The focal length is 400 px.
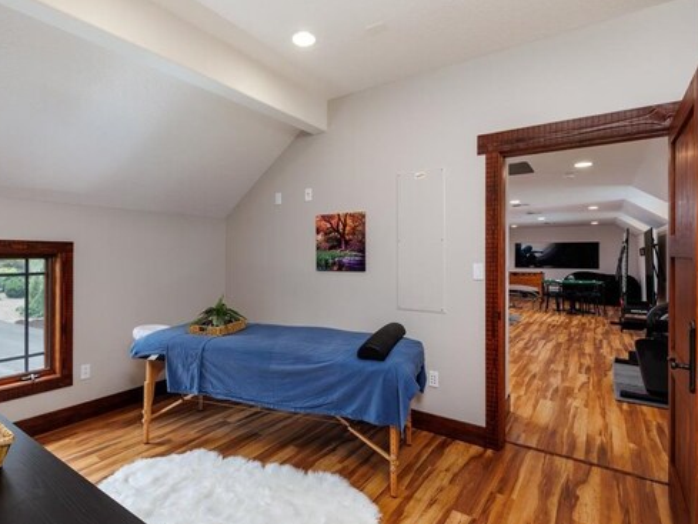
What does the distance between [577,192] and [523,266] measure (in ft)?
22.6

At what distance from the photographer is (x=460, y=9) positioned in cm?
225

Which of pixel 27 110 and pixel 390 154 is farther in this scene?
pixel 390 154

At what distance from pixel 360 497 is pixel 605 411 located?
8.07 feet

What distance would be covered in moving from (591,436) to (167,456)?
2950 millimetres

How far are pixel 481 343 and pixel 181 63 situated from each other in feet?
8.52

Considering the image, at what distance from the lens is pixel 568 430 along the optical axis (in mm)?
3132

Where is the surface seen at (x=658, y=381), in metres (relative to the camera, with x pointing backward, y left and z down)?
(-3.20, -2.31, 0.90)

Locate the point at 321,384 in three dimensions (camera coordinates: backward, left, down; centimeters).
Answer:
(-246, 17, 74)

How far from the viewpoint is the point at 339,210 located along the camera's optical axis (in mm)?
3490

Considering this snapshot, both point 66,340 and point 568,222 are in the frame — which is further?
point 568,222

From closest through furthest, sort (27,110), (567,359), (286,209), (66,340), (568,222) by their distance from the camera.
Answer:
(27,110) → (66,340) → (286,209) → (567,359) → (568,222)

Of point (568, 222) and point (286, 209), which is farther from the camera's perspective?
point (568, 222)

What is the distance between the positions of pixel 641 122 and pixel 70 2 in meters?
3.00

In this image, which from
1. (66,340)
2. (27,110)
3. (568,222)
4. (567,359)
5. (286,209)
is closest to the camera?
(27,110)

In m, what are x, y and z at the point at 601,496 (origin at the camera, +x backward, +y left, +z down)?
(-2.30, -1.37, 1.27)

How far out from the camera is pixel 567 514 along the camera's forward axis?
7.01 ft

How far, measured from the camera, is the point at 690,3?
7.38ft

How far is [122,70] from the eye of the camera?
2.34 m

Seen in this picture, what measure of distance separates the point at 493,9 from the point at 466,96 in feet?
2.23

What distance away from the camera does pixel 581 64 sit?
100.0 inches

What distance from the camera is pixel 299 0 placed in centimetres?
211

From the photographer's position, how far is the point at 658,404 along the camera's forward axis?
3644mm
